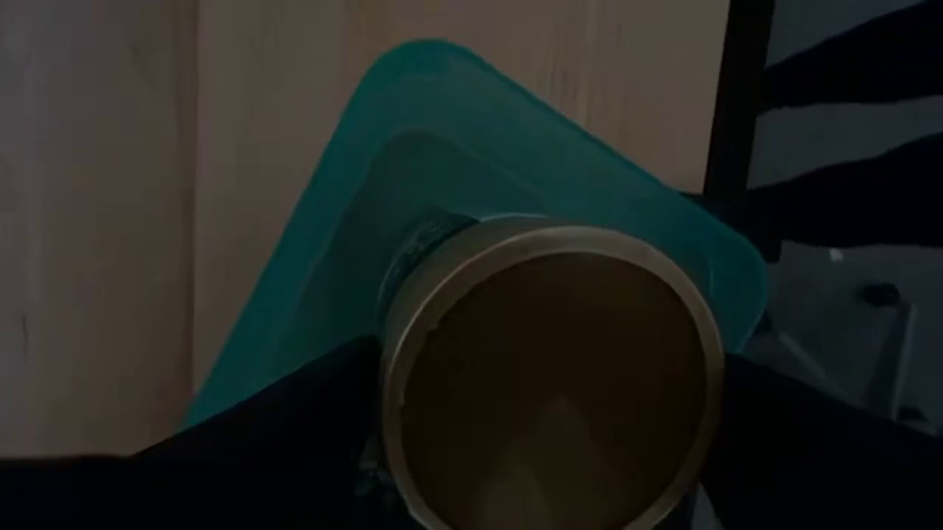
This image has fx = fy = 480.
### Does the TCP fall short of the teal bin seen at 450,145 after 2 in along its heading? Return JSON.
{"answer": true}

### how to center the jaws on the teal bin seen at 450,145? left or right, up or down, how much
[inches] Return JSON. Positive means right and down.
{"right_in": -0.8, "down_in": -1.5}

